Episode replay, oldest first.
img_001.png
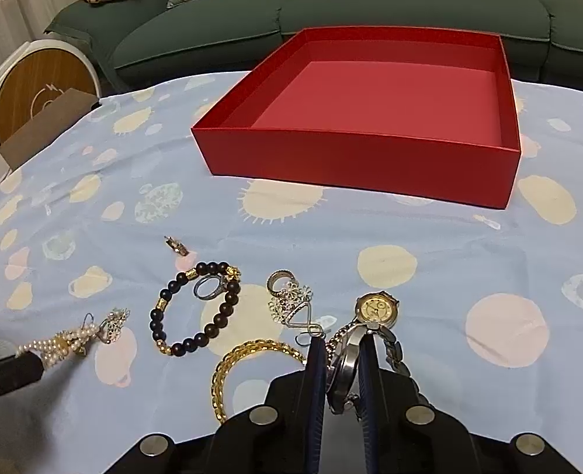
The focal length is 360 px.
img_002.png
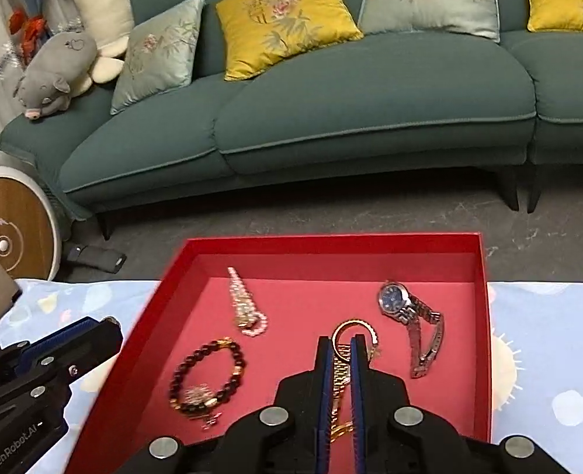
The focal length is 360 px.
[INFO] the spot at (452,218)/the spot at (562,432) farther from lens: spot at (452,218)
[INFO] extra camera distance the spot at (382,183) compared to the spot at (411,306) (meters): 0.812
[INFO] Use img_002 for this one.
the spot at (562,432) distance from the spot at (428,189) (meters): 0.892
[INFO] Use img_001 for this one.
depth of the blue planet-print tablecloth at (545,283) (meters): 0.169
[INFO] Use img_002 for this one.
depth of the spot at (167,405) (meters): 0.244
